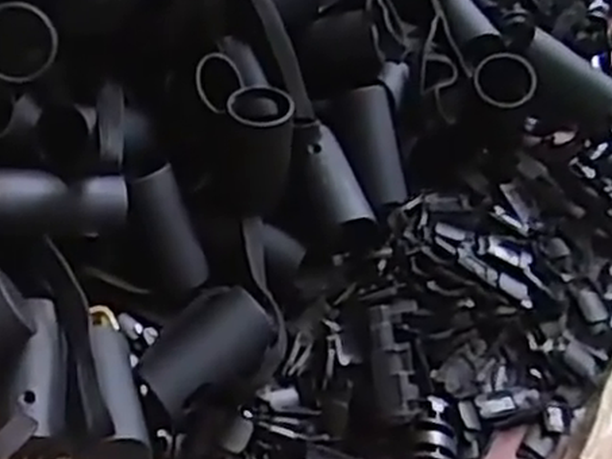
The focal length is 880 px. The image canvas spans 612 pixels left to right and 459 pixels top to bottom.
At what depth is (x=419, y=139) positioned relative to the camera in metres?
0.47

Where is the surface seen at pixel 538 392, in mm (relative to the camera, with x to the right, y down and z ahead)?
(115, 81, 453)

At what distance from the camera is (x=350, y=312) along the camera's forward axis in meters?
0.43

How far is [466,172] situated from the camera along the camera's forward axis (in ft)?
1.61

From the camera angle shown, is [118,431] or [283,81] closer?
[118,431]

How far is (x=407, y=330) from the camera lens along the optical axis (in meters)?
0.43

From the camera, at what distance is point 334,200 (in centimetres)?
42.8

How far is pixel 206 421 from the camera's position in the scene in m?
0.41

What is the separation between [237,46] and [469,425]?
0.22 metres

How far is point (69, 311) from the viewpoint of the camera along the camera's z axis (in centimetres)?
36.9

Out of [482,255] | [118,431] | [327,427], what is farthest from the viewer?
[482,255]

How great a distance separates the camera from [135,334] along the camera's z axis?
1.387 feet

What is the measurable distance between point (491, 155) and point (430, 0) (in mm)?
95

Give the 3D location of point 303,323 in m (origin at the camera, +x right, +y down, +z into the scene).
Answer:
(-0.002, 0.045, 0.429)

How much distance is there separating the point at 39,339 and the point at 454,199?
23.4cm

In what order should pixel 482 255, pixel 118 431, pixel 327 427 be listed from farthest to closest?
pixel 482 255 → pixel 327 427 → pixel 118 431

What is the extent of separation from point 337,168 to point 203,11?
10.4cm

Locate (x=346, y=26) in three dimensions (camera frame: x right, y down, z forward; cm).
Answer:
(2.1, -10.5, 45.2)

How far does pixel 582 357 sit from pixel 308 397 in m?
0.14

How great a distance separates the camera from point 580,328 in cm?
46.3

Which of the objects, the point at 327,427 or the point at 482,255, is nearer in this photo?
the point at 327,427

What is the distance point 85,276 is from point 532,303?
8.88 inches
